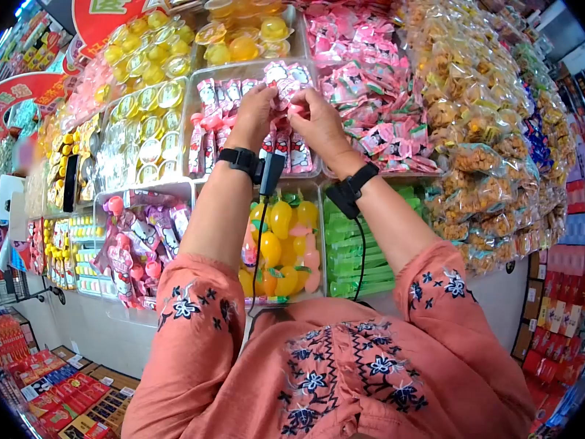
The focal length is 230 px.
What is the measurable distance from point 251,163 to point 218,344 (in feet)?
0.83

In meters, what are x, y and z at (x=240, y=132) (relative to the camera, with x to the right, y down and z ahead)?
(-0.082, -0.136, 0.329)

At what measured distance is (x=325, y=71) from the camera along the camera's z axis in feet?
1.62

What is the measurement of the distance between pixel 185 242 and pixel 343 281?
387 mm

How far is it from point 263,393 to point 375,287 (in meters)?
0.46

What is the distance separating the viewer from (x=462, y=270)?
25.2cm

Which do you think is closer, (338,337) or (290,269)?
(338,337)

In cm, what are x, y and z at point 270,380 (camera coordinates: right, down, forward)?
(-2.2, 15.8, 17.9)

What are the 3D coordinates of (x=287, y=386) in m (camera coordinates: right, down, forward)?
(-0.005, 0.171, 0.185)

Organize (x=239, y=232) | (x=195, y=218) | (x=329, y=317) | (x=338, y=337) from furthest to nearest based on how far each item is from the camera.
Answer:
(x=329, y=317)
(x=239, y=232)
(x=195, y=218)
(x=338, y=337)

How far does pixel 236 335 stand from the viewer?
0.25 meters

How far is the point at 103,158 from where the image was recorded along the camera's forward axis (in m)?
0.43

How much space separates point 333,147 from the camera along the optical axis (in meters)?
0.33

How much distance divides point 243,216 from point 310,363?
0.22 m

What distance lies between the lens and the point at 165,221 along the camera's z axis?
407mm

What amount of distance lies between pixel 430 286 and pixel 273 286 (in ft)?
1.25

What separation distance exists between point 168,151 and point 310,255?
16.86 inches

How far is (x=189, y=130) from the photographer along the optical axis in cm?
49.4

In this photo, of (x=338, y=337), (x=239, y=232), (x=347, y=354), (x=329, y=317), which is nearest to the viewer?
(x=347, y=354)

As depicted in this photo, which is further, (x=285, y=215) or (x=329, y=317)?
(x=285, y=215)

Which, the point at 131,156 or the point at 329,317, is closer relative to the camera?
the point at 329,317

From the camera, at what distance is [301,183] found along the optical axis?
1.769 ft

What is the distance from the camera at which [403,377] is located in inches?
6.21
